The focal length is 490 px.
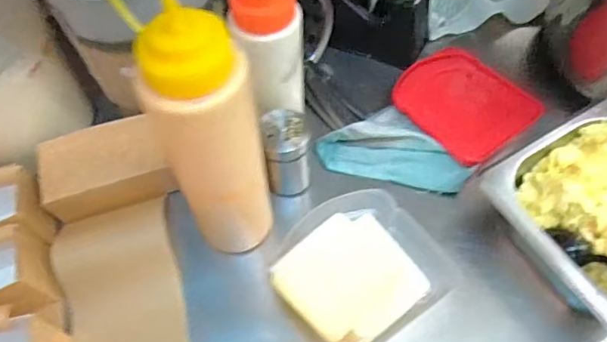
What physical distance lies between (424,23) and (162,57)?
0.37 m

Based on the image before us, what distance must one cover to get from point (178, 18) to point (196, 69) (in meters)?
0.03

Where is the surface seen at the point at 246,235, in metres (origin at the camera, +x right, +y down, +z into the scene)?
(-0.052, 0.059, 0.453)

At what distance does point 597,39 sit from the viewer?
500 millimetres

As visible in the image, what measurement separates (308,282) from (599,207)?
0.837 feet

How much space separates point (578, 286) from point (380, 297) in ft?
0.49

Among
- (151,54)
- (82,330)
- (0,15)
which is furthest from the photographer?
(82,330)

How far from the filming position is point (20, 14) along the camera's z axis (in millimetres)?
398

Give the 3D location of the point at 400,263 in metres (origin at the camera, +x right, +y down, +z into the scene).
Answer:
(0.081, 0.078, 0.421)

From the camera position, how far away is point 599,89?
50.6 cm

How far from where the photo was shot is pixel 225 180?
390mm

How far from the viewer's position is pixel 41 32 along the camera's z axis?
0.42 meters

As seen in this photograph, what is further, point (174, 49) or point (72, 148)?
point (72, 148)

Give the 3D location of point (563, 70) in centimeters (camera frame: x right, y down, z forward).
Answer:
(28.1, -10.9, 53.9)

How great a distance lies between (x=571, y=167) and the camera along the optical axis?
434 mm

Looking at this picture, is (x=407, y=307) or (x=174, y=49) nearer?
(x=174, y=49)

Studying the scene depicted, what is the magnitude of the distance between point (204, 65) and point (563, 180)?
32.5 cm

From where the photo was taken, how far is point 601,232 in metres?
0.42

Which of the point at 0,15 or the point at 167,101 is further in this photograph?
the point at 0,15

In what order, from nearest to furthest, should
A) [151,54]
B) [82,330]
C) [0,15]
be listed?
[151,54]
[0,15]
[82,330]

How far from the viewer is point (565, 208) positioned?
1.417 feet

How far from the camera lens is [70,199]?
1.479 ft

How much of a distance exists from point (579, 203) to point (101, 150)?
431 millimetres
